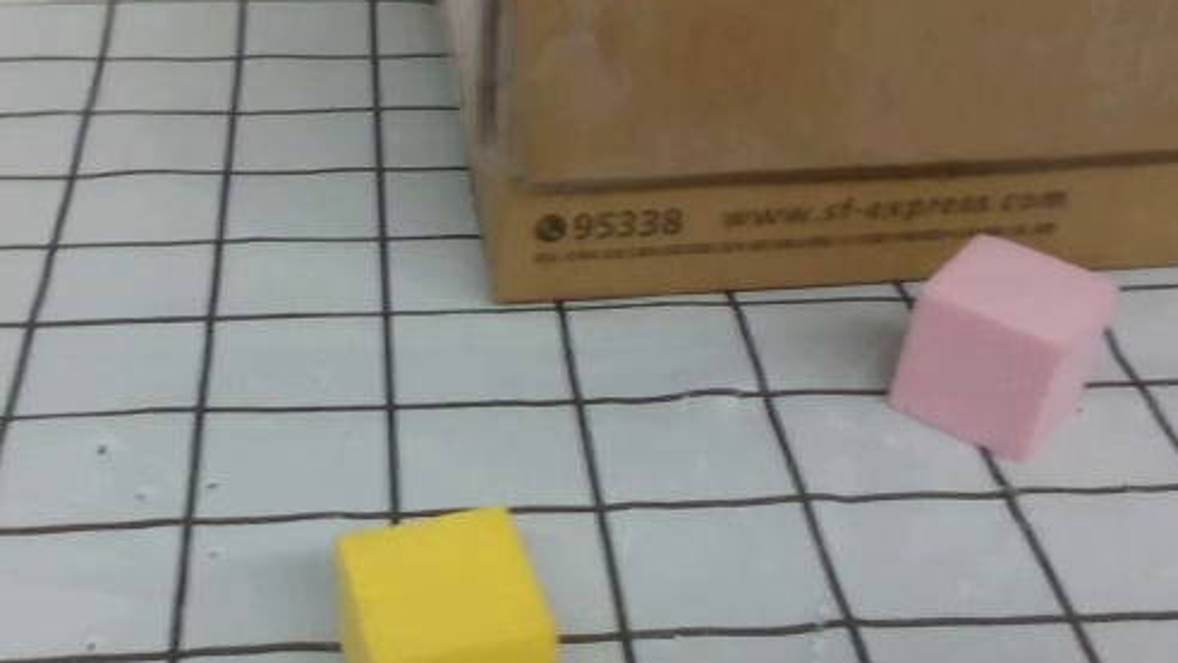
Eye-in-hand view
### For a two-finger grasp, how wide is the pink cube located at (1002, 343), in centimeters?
4.6 centimeters

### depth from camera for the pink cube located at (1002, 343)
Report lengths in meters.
0.339 meters

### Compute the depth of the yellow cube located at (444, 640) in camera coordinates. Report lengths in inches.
10.2 inches

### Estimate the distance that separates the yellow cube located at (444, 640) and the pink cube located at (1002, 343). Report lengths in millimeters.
165 millimeters

